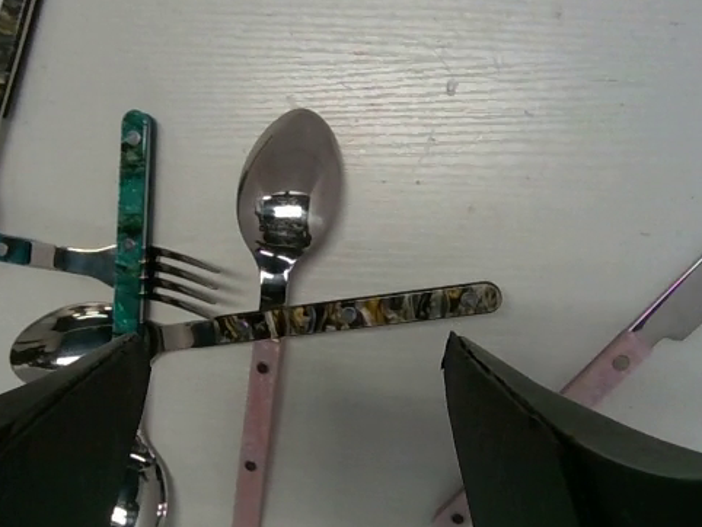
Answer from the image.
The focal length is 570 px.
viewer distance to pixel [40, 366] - 23.9 centimeters
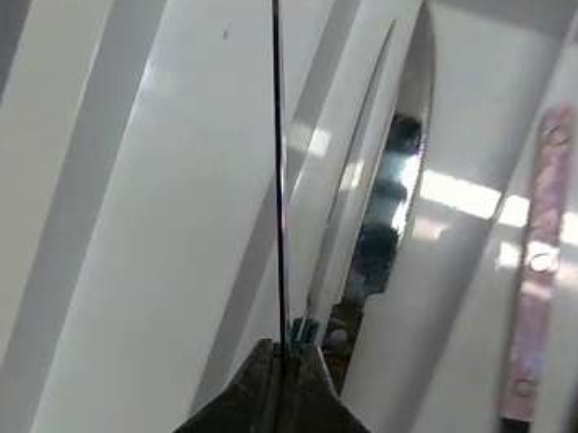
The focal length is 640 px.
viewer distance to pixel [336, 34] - 25.8 centimeters
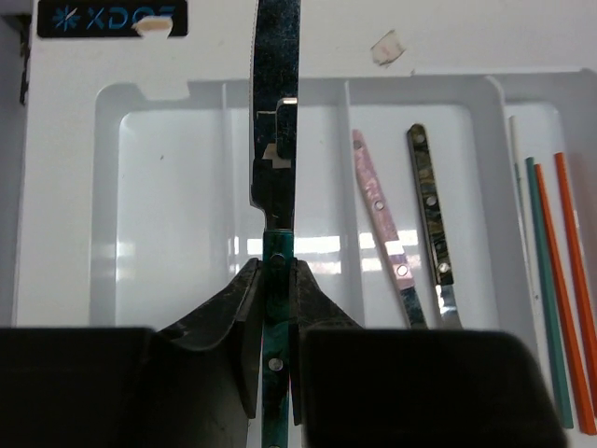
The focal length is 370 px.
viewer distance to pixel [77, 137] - 25.7 centimeters
